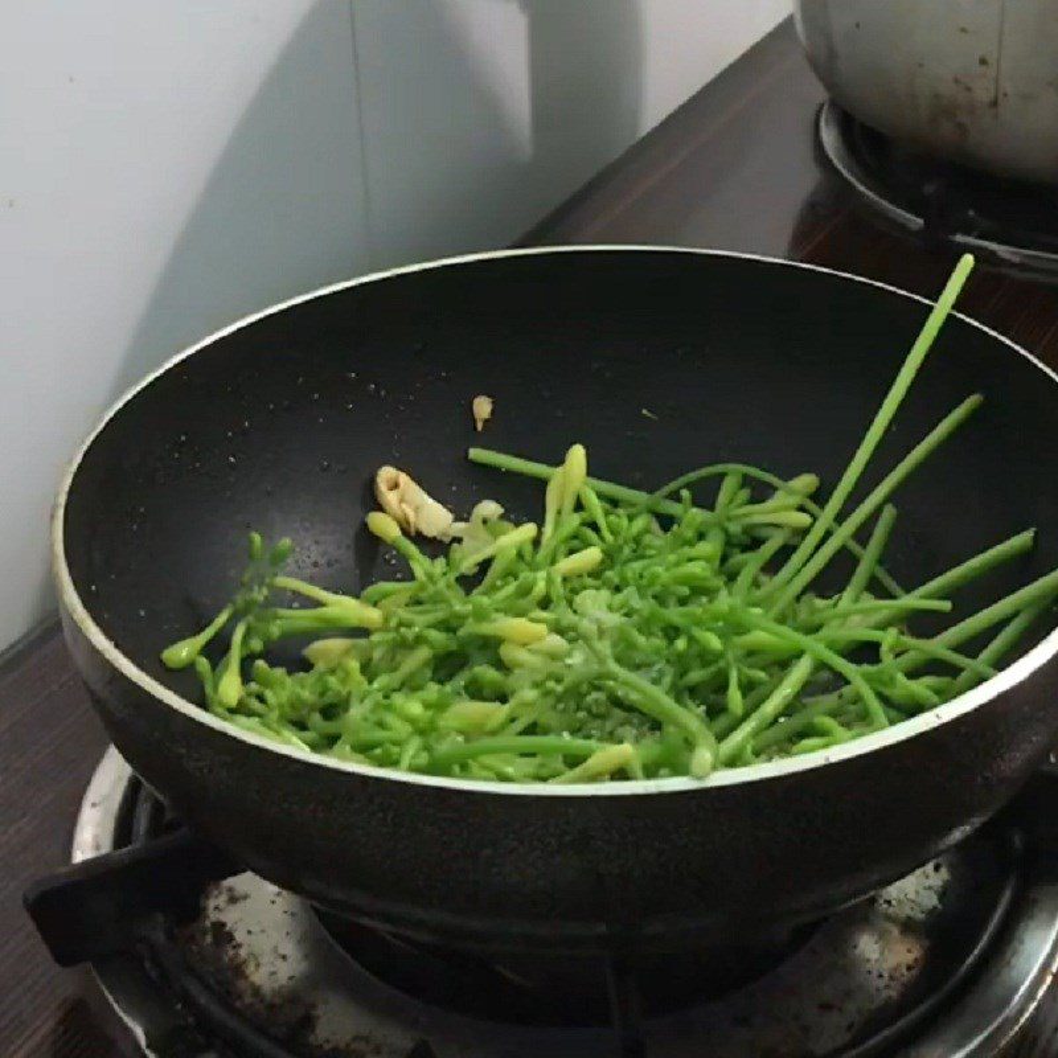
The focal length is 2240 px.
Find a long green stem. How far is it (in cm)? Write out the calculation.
Position in the image: (881, 421)
Edges: (780, 587), (971, 257)
Size in the image = sqrt((971 - 780)**2 + (587 - 257)**2) = 381 px
Actual size ~ 10.2 cm
Depth = focal length * actual size / size in the image = 2240 * 10.2 / 381 = 60.0 cm
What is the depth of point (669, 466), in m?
0.65
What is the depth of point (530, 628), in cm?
56.5
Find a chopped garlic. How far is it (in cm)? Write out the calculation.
Position in the image: (411, 504)
Edges: (374, 475), (448, 534)
Size in the image = sqrt((448 - 374)**2 + (534 - 475)**2) = 95 px
Actual size ~ 2.7 cm
Depth = focal length * actual size / size in the image = 2240 * 2.7 / 95 = 63.7 cm
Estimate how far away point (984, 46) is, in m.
0.68
